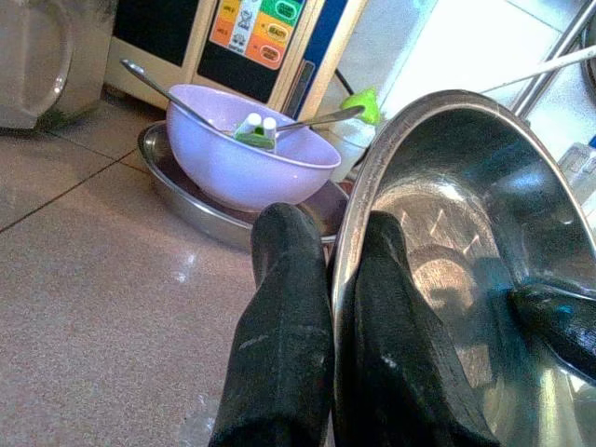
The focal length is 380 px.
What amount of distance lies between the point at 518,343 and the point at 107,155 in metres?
0.288

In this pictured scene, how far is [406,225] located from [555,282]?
87 mm

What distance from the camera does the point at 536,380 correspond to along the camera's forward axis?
16.3cm

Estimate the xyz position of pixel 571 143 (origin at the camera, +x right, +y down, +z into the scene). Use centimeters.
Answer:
(38.9, -11.3, 53.4)

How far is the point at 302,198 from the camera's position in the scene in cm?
27.9

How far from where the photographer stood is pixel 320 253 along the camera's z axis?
79mm

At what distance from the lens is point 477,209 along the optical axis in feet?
0.572

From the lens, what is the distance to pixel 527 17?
0.466 m

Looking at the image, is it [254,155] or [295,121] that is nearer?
[254,155]

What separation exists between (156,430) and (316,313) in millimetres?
111

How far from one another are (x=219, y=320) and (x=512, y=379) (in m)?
0.138

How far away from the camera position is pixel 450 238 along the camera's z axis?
164 millimetres

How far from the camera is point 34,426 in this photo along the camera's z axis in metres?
0.123

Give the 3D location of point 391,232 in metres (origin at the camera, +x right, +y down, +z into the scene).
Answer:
(0.023, 0.002, 0.092)

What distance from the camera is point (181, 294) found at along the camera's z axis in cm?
20.0

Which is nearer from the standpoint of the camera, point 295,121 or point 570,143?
point 295,121

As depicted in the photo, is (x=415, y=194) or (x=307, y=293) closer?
(x=307, y=293)

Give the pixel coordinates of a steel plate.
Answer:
(178, 186)
